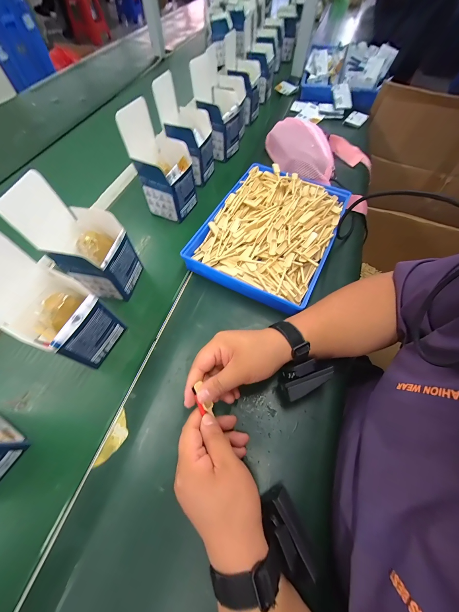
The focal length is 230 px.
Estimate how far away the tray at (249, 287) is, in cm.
45.1
